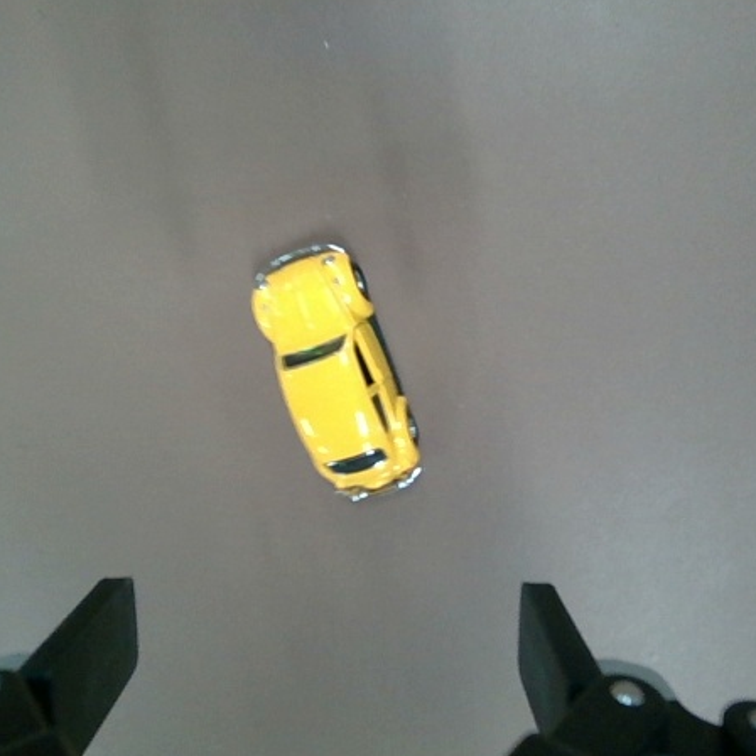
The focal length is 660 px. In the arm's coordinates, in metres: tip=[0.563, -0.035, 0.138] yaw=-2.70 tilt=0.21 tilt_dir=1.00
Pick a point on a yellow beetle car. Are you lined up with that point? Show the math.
Yellow beetle car: at (314, 313)
Where the gripper would land: (396, 441)
Offset right in the picture ≈ -0.032 m
Offset up in the picture ≈ 0.054 m
Picture right, in the arm's axes = (cos(yaw), sin(yaw)) = (cos(-2.70), sin(-2.70)) = (-0.904, -0.427)
Picture up, in the arm's axes = (-sin(yaw), cos(yaw)) = (0.427, -0.904)
Move = offset right * picture right + offset up * picture up = -0.032 * (-0.904, -0.427) + 0.054 * (0.427, -0.904) = (0.052, -0.035) m
Target = tip + move = (0.563, -0.035) + (0.052, -0.035) = (0.615, -0.070) m
Distance to move = sqrt(0.052^2 + (-0.035)^2) = 0.063 m
Lined up (within 0.02 m)? 0.063 >= 0.02, so no
